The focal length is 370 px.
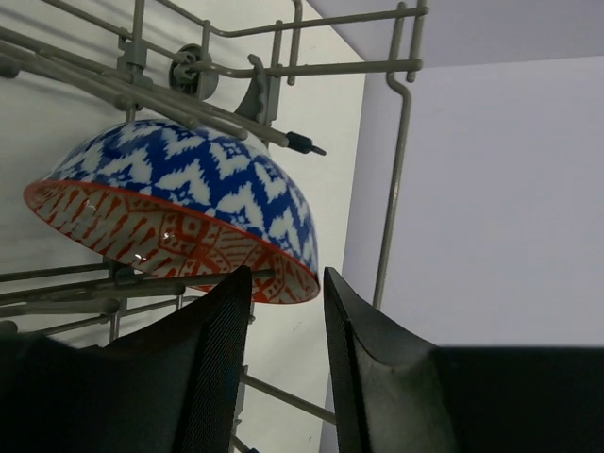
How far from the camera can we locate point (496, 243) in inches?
19.40

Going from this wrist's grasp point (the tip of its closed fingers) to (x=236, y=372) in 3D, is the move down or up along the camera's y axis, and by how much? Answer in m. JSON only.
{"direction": "down", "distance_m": 0.028}

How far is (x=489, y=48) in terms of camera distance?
446 millimetres

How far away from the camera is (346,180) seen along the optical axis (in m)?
0.523

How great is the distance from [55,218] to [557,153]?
0.524 meters

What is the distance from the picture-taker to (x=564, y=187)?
451 millimetres

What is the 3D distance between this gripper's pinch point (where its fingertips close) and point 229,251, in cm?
5.4

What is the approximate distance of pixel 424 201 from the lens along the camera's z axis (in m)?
0.539

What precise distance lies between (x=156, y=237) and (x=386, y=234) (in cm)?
11.8

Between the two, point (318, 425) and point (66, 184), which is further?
point (318, 425)

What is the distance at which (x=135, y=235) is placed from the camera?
189mm

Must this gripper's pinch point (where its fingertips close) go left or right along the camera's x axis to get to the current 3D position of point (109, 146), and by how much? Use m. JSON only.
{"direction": "left", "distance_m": 0.054}

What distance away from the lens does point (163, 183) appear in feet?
0.339

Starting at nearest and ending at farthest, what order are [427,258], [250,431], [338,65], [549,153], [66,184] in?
[66,184] < [338,65] < [250,431] < [549,153] < [427,258]

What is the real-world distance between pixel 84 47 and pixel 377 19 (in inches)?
6.07

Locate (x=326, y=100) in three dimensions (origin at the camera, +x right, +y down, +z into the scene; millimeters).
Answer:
(29, -149, 427)

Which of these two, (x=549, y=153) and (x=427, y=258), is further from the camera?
(x=427, y=258)

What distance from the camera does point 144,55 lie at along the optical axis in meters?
0.184

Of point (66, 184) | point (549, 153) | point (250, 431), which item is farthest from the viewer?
point (549, 153)

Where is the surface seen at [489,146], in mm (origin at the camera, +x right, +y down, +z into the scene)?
(253, -110, 492)

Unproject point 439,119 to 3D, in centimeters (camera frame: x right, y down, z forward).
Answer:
(19.7, -15.6, 52.2)

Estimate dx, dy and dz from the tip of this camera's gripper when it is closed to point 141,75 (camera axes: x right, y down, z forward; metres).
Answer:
(-0.073, -0.093, 0.032)

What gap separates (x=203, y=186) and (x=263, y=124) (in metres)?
0.107

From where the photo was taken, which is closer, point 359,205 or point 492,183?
point 492,183

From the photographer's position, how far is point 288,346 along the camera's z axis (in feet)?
1.407

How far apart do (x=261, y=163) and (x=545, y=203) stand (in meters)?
0.466

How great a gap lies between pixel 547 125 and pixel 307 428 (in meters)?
0.515
